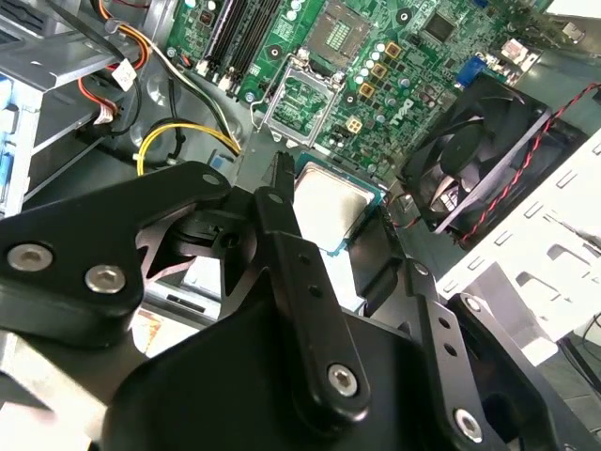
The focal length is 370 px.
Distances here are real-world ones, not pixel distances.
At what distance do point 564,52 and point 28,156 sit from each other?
33.8cm

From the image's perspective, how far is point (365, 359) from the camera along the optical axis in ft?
0.258

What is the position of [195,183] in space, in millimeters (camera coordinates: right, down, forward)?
(-29, -11, 103)

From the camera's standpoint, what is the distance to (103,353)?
6.3cm

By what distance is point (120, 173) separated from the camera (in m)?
0.356

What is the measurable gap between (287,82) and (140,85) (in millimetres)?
132

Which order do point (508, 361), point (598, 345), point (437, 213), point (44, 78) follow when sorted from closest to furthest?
point (508, 361) < point (44, 78) < point (437, 213) < point (598, 345)

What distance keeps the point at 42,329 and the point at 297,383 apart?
0.043m

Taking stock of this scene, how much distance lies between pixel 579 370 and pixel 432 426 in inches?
58.23

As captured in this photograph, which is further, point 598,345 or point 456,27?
point 598,345

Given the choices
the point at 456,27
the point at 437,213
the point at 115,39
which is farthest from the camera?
the point at 456,27

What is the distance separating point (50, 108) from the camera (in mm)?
252

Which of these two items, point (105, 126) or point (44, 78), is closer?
point (44, 78)

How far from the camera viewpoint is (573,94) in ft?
0.714

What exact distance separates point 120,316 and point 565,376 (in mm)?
2548

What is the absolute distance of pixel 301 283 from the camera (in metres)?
0.081

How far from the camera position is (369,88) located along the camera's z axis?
0.316m

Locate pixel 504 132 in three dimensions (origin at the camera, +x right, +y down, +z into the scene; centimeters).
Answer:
(12.0, -5.3, 21.6)

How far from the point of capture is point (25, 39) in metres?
0.209

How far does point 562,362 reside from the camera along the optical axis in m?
1.906

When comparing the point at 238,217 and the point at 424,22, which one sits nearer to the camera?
the point at 238,217

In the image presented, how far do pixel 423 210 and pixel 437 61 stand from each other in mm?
141

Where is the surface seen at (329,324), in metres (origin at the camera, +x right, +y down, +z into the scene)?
(0.006, 0.020, 0.074)
